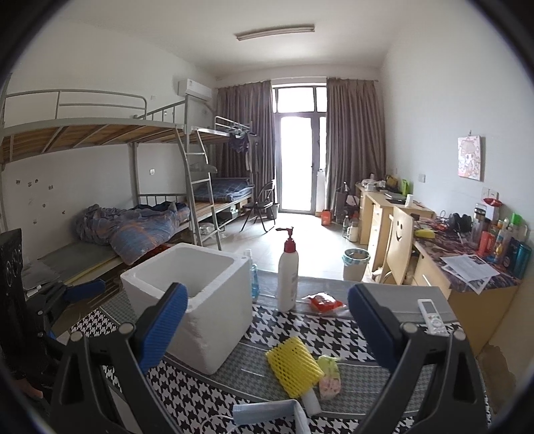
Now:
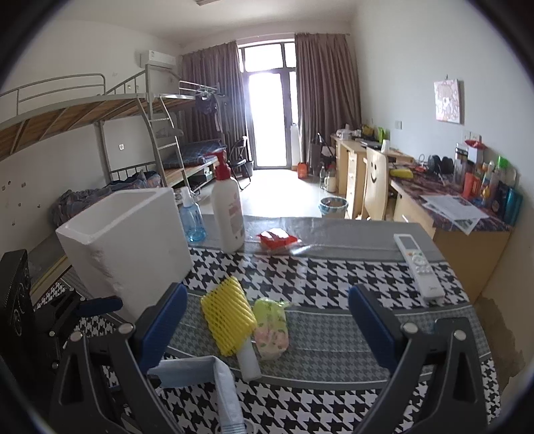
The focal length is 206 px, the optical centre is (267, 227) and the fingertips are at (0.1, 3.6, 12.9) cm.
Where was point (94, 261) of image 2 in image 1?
[189, 325]
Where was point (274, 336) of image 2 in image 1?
[332, 383]
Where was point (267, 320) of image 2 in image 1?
[328, 372]
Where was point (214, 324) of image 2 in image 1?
[282, 374]
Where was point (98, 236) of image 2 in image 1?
[196, 306]
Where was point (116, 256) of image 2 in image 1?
[207, 321]
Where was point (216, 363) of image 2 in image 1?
[296, 405]
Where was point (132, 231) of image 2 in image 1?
[220, 298]
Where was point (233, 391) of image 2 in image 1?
[307, 423]
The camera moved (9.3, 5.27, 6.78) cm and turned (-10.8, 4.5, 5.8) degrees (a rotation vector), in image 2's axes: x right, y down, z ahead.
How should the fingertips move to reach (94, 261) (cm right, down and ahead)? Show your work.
In image 1: (189, 325)
Lens distortion: too large to triangulate
Depth by eye ≈ 17.5 cm
Right of the camera ≈ -20.4 cm
Down from the camera ≈ 4.0 cm
Offset = (right, down, depth) − fingertips = (-20.4, 4.0, 17.5) − (0.1, 3.6, 12.9) = (-20.5, 0.4, 4.6) cm
Between the fingers? no
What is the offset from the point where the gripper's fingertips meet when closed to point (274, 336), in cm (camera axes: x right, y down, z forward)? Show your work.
In image 1: (332, 383)
Lens distortion: too large to triangulate
Depth by eye ≈ 21.6 cm
Right of the camera ≈ 0.8 cm
Down from the camera ≈ 12.7 cm
Offset = (right, down, depth) − fingertips = (0.8, 12.7, 21.6) − (0.1, 3.6, 12.9) = (0.7, 9.1, 8.7) cm
Between the fingers? no
